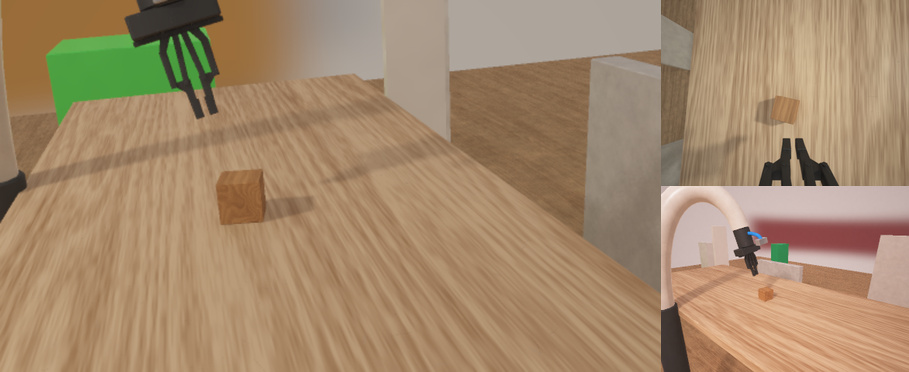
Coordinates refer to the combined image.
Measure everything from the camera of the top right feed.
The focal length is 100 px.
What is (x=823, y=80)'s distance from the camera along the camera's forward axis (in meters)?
0.247

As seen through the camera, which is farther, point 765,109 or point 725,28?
point 725,28

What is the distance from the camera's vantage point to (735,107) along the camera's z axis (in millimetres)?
291

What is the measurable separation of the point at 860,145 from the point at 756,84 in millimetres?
289

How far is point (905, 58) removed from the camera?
216 mm

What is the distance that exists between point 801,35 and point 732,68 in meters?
0.218

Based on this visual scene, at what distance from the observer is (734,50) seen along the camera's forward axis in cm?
30.5

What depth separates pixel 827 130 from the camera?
0.779ft

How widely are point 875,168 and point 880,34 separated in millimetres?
292

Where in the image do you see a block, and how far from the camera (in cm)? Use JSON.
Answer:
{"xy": [785, 109], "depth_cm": 21.0}

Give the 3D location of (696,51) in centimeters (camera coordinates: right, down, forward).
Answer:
(-29.1, -13.8, 33.5)

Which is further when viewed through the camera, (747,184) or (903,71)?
(747,184)

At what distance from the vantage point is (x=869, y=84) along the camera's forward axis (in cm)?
22.6

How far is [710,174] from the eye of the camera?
293mm

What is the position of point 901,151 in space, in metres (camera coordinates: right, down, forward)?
(0.238, 0.119, 0.206)

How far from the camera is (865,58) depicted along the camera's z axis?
0.232 m

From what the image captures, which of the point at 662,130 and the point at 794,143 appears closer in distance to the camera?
the point at 794,143

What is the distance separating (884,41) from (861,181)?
312mm
